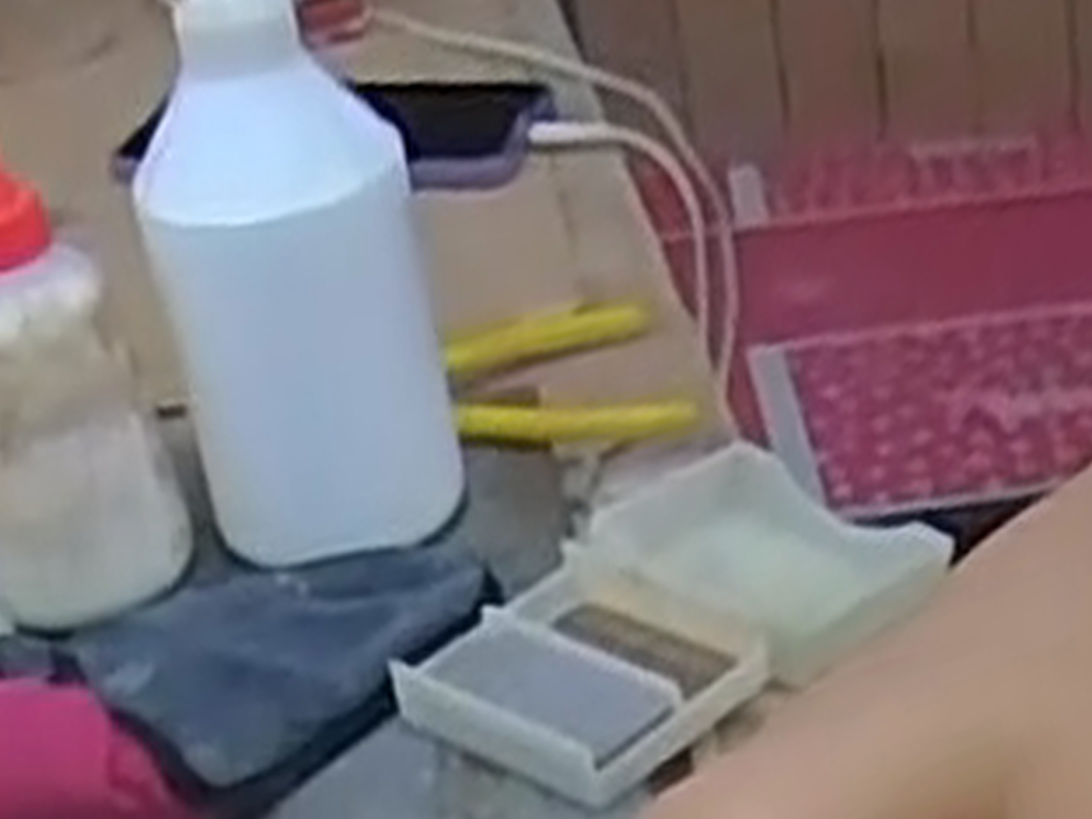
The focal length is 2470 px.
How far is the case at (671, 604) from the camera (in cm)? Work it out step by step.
Edge pixels: (401, 716), (948, 541)
Real size ≈ 14.9 cm
Size in the image = √((948 − 401)² + (716 − 541)²) = 574 px
Distance from the camera = focal length × real size / size in the image = 2470 × 14.9 / 574 = 64.1 cm
